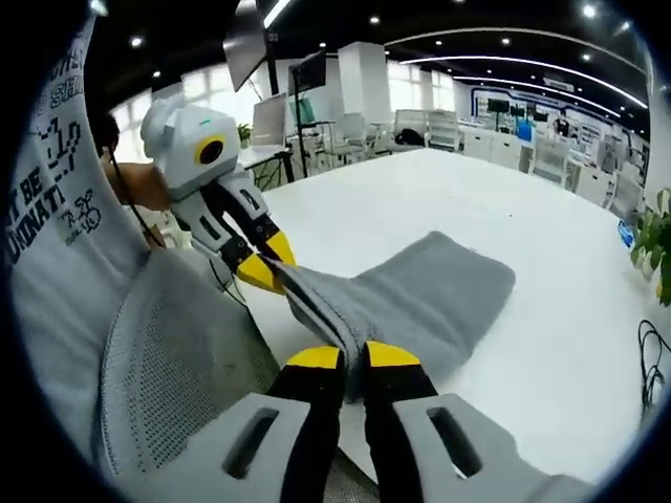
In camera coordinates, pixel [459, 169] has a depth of 80.2cm.
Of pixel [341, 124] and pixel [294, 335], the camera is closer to pixel [294, 335].
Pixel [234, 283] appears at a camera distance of 36.9cm.
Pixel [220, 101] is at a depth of 322.2cm.
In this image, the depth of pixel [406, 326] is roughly 23.8cm.
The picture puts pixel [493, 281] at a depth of 27.5cm.
